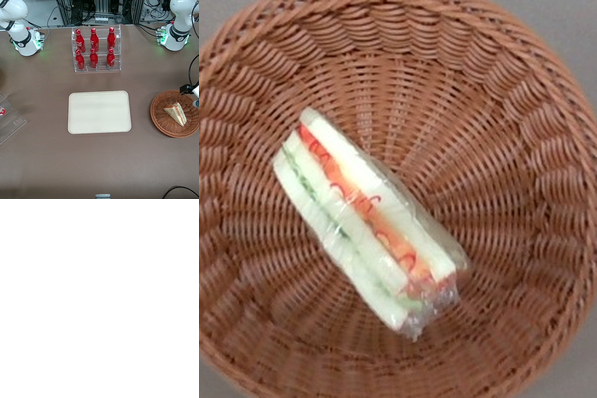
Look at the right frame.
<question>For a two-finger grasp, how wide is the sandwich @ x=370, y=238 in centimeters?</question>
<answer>Approximately 5.6 centimeters.</answer>
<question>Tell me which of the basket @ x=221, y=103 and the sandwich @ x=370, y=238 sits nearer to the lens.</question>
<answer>The sandwich.</answer>
